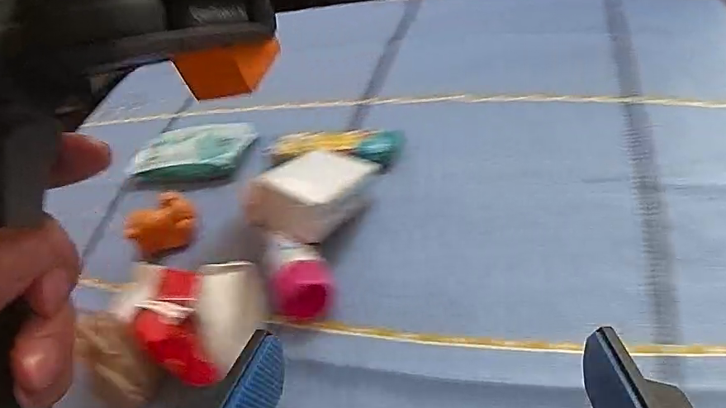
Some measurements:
<question>Would you be wrong to say the teal packet at x=195, y=152 is in neither the centre nor the right of the picture?
A: yes
B: no</question>
<answer>B</answer>
<question>A laser rangefinder at the camera fires one pulse that strikes both the red-and-white wrapper at x=178, y=321 and the teal packet at x=195, y=152. Does the reflection off the red-and-white wrapper at x=178, y=321 come back earlier?
A: no
B: yes</question>
<answer>B</answer>
<question>Is the horizontal gap from the orange scrap at x=162, y=224 to the left edge bigger than half the image width?
A: yes
B: no</question>
<answer>B</answer>
<question>Gust hitting the orange scrap at x=162, y=224 on its outward-facing side: would it move right or left in the photo?
A: left
B: right</question>
<answer>B</answer>
